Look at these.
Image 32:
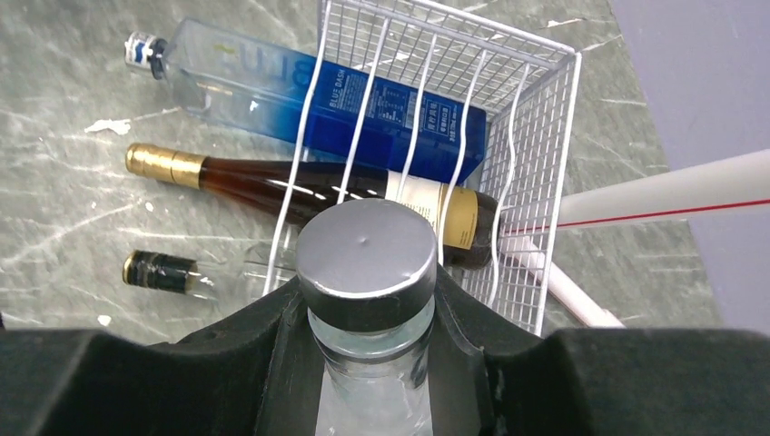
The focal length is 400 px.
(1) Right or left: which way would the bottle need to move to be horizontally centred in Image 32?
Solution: right
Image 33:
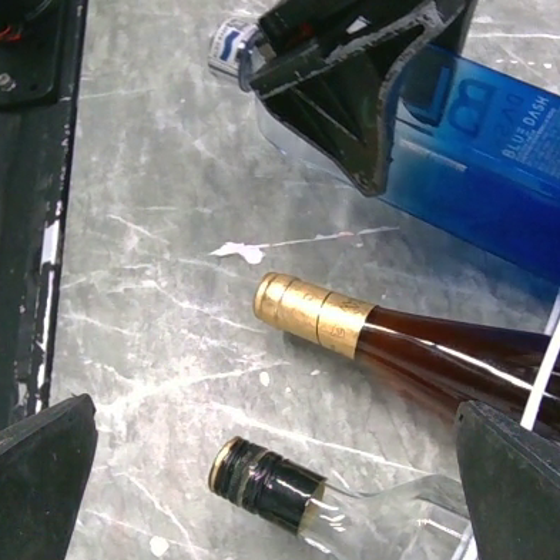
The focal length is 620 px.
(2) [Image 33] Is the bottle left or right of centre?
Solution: right
